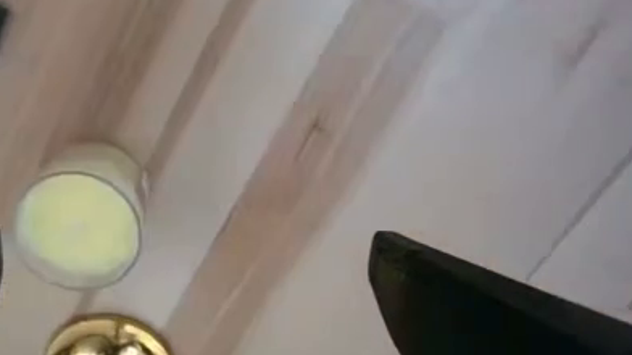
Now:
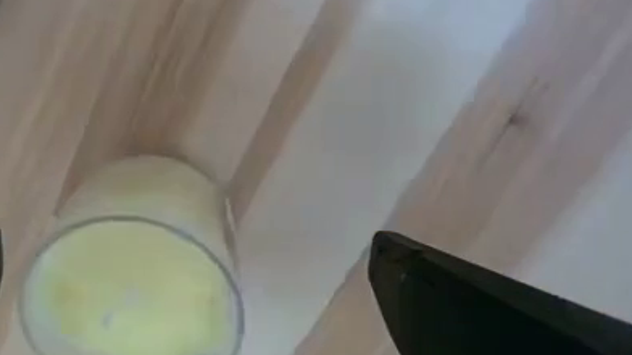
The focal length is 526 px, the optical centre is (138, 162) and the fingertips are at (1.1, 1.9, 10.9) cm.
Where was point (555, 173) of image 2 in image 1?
[342, 161]
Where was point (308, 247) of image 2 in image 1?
[197, 204]
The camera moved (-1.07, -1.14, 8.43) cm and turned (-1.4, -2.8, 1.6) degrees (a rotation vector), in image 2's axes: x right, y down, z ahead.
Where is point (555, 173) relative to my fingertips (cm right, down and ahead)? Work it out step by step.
In image 1: (342, 161)
Lens distortion: small
Without the rotation = (342, 161) rotated by (1.4, 2.8, -1.6) degrees = (372, 142)
Shift in x = 372 - 555 = -183 px
Pixels from centre = 372 - 138 = 234 px
Depth = (focal length · move right - pixels from centre · move ahead) / shift = (526 · (-1.07) - 234 · 8.43) / (-183) = (-562.82 - 1972.62) / (-183) = -2535.44 / (-183) = 13.9 cm
Right of the camera ≈ 11.2 cm
Down from the camera ≈ 0.3 cm
Offset = (right, down, depth) - fingertips = (11.2, 0.3, 13.9) - (1.1, 1.9, 10.9) = (10.1, -1.6, 3.0) cm
Between the fingers? no
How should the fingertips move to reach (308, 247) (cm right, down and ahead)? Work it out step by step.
In image 1: (197, 204)
Lens distortion: small
Without the rotation = (197, 204) rotated by (1.4, 2.8, -1.6) degrees = (224, 189)
Shift in x = 224 - 308 = -84 px
Pixels from centre = 224 - 138 = 86 px
Depth = (focal length · move right - pixels from centre · move ahead) / shift = (526 · (-1.07) - 86 · 8.43) / (-84) = (-562.82 - 724.98) / (-84) = -1287.8 / (-84) = 15.3 cm
Right of the camera = (x - centre x) · depth / focal length = (308 - 138) · 15.3 / 526 = 4.9 cm
Down from the camera = (y - centre y) · depth / focal length = (247 - 162) · 15.3 / 526 = 2.5 cm
Offset = (right, down, depth) - fingertips = (4.9, 2.5, 15.3) - (1.1, 1.9, 10.9) = (3.8, 0.6, 4.4) cm
Between the fingers? no
